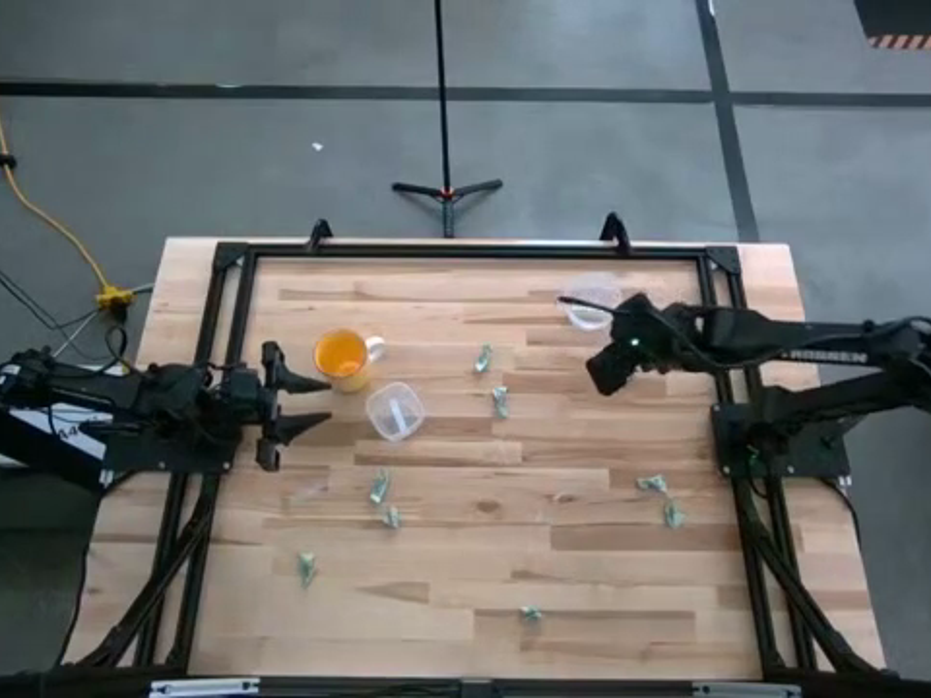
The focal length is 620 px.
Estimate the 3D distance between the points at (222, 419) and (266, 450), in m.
0.085
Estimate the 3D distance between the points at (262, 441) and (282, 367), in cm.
11.1
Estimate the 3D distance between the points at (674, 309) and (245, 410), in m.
0.642
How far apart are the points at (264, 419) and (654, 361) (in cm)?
55.1
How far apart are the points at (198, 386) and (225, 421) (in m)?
0.073
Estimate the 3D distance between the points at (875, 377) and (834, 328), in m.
0.125
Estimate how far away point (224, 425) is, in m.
0.857
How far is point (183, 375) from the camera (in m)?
0.786
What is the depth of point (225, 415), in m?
0.838
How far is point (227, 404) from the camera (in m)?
0.848
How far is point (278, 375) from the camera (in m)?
0.867
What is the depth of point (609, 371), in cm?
91.1
